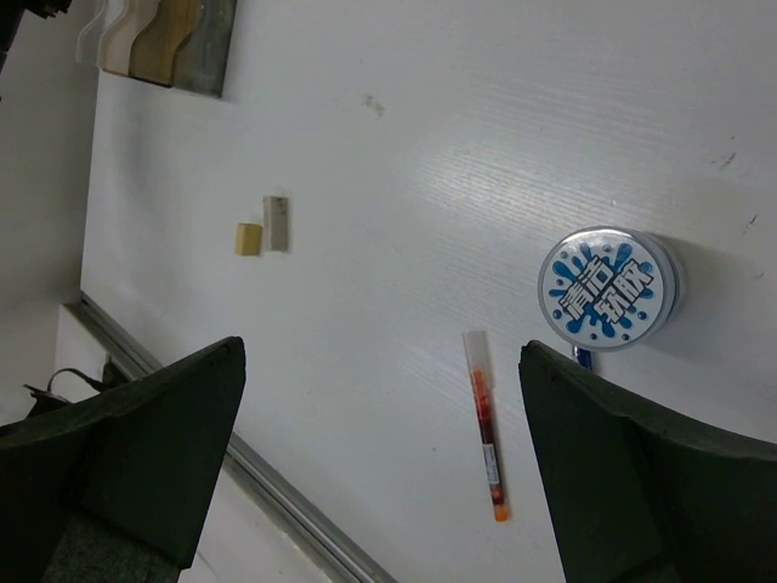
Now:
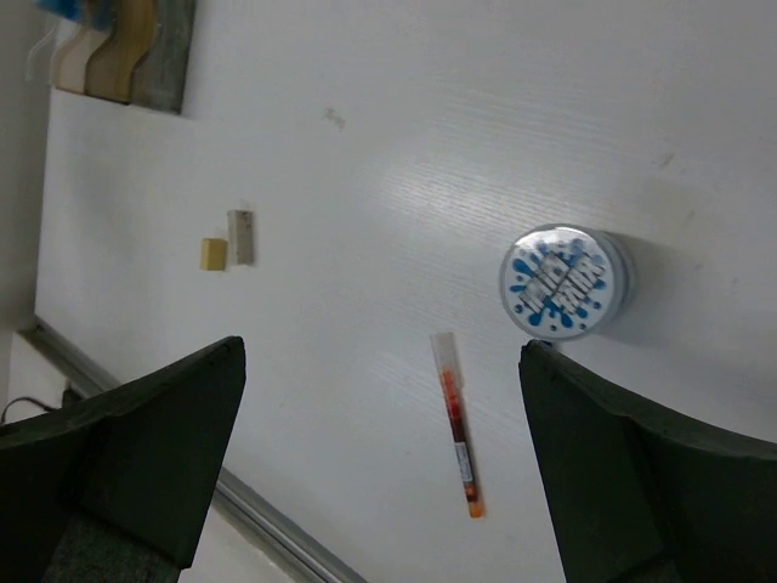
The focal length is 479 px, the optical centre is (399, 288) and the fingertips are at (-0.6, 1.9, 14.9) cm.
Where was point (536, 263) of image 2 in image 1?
[579, 267]
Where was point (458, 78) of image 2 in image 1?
[502, 66]
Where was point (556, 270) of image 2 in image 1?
[600, 276]
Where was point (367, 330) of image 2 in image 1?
[398, 324]
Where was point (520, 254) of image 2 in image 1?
[561, 256]
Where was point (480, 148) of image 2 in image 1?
[523, 141]
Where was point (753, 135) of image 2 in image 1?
out of view
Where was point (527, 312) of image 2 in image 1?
[566, 318]
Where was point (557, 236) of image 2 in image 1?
[603, 239]
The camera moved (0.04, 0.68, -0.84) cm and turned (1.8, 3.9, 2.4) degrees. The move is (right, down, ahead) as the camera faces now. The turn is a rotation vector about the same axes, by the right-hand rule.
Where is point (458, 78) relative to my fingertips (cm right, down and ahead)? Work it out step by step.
Same point in image 1: (502, 66)
Lens distortion: small
Without the rotation = (502, 66) rotated by (-1.8, -3.9, -2.4) degrees = (458, 83)
Disparity in y = 83 − 78 = 5 px, too small to triangulate
Estimated depth ≈ 34.8 cm
Right of the camera = (x − centre x) × depth / focal length = (458 − 399) × 34.8 / 479 = 4.3 cm
Down from the camera = (y − centre y) × depth / focal length = (78 − 288) × 34.8 / 479 = -15.3 cm
From the fingertips = (right, down, depth) − fingertips = (4.3, -15.3, 34.8) − (-0.6, 1.9, 14.9) = (4.9, -17.2, 19.9) cm
Between the fingers? no
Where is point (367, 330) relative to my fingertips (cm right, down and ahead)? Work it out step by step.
Same point in image 1: (398, 324)
Lens distortion: small, but the parallax is too slight for a reliable depth
Estimated depth ≈ 40.6 cm
Right of the camera = (x − centre x) × depth / focal length = (367 − 399) × 40.6 / 479 = -2.7 cm
Down from the camera = (y − centre y) × depth / focal length = (330 − 288) × 40.6 / 479 = 3.6 cm
From the fingertips = (right, down, depth) − fingertips = (-2.7, 3.6, 40.6) − (-0.6, 1.9, 14.9) = (-2.1, 1.7, 25.7) cm
Between the fingers? no
